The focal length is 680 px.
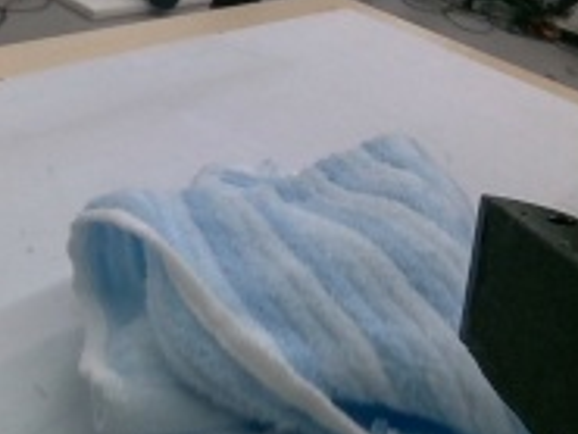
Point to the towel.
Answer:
[307, 345]

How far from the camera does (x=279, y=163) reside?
37.6 cm

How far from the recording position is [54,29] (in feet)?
6.788

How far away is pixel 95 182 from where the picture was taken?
31.2 cm

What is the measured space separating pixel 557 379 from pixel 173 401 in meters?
0.108

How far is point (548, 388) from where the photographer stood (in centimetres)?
8.9

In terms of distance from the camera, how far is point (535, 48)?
327.4cm

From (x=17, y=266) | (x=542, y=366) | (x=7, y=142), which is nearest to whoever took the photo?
(x=542, y=366)

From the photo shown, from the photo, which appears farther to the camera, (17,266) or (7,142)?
(7,142)

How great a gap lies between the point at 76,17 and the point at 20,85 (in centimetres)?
201.4

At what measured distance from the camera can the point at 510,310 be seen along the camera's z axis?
9.7 centimetres

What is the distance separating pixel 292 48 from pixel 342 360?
39.7cm

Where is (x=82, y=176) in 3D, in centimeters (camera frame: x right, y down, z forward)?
(-9.9, -1.9, 31.3)

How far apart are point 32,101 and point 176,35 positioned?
0.178 meters

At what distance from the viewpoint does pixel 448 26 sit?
3.238 meters

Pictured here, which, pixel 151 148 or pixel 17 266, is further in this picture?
pixel 151 148

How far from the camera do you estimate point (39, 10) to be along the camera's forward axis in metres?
2.161

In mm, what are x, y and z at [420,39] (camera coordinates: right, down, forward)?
(116, -164, 654)
